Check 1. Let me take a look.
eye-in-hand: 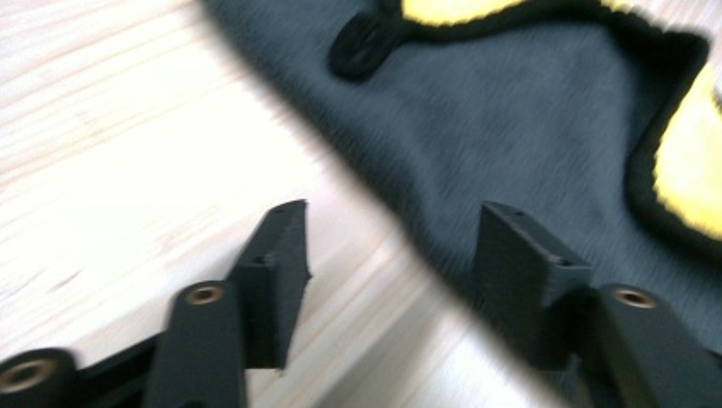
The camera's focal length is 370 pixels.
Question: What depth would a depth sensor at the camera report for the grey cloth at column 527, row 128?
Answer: 15.7 centimeters

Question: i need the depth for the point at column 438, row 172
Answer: 13.9 centimeters

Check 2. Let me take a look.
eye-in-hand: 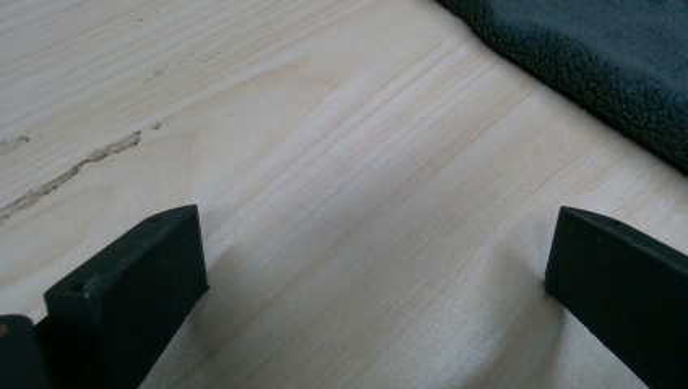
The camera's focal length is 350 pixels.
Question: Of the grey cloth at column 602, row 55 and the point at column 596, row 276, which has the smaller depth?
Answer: the point at column 596, row 276

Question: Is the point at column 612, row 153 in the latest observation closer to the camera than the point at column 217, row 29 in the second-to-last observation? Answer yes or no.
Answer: yes

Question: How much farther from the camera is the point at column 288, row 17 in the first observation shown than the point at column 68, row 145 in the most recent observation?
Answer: 4.4 centimeters

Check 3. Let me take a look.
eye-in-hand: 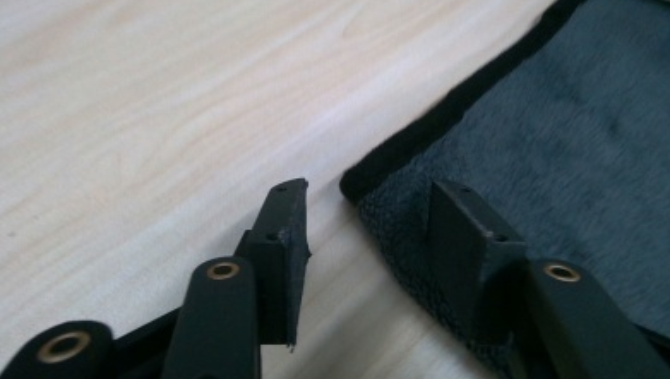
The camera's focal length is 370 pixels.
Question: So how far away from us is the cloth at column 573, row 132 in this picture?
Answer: 12.9 centimeters

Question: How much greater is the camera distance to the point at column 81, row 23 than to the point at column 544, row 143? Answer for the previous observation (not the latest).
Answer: 2.6 centimeters

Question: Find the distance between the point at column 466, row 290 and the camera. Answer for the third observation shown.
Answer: 7.7 centimeters

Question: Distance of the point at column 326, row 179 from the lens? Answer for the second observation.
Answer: 11.3 centimeters

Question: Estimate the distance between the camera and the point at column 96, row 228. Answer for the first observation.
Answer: 11.6 centimeters

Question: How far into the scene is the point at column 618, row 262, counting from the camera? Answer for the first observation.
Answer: 13.1 centimeters

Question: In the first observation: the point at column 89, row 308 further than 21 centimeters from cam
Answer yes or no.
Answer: no

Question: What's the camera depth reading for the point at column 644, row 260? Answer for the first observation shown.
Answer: 13.3 centimeters

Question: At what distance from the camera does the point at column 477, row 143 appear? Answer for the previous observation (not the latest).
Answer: 11.9 centimeters

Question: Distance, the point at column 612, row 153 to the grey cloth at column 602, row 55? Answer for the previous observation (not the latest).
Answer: 3.5 centimeters

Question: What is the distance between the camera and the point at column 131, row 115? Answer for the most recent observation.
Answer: 13.6 centimeters

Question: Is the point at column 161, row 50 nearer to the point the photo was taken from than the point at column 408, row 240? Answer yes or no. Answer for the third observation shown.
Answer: no

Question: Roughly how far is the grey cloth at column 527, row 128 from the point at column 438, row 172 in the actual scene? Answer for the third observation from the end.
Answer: 5.0 centimeters

